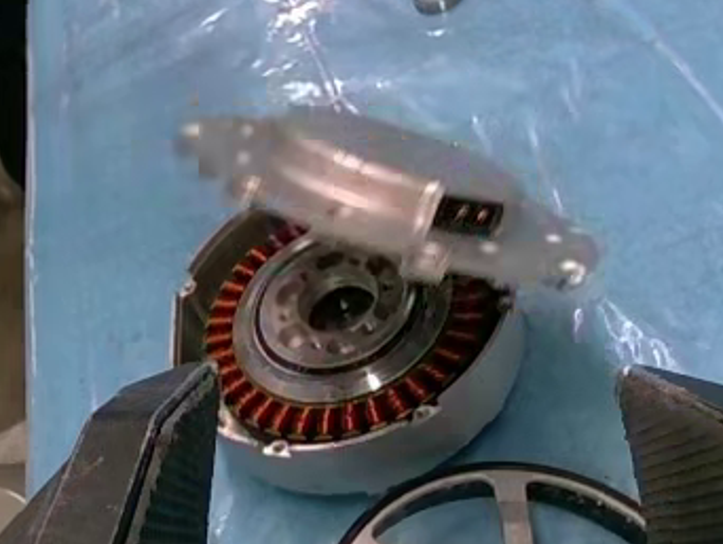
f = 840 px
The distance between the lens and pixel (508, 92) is 30.2 cm.
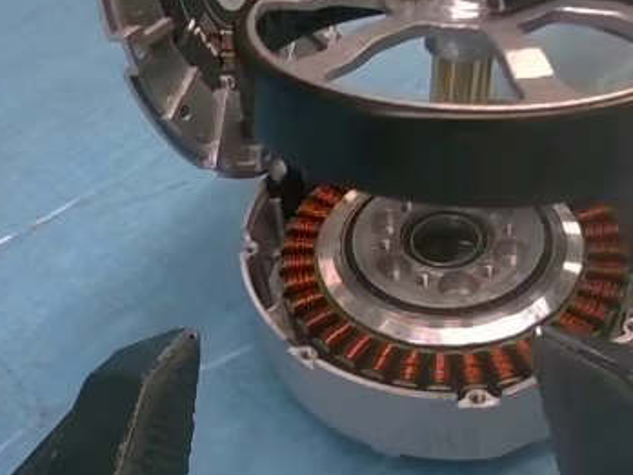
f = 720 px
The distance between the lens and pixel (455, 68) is 13.0 cm.
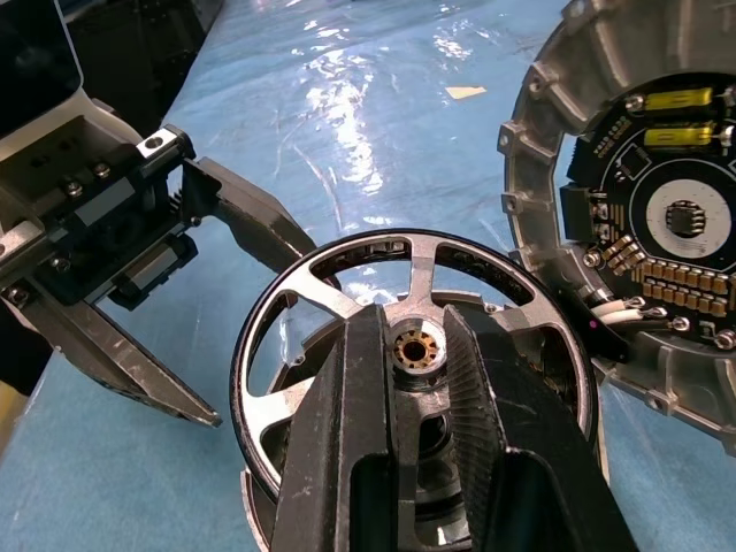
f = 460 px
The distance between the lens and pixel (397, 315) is 10.7 cm.
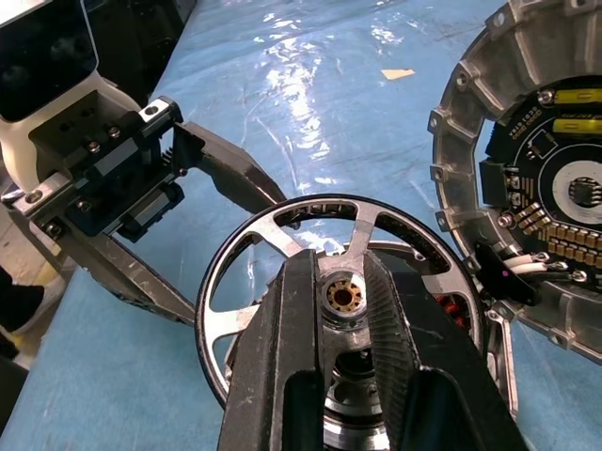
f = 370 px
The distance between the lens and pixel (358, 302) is 10.2 cm.
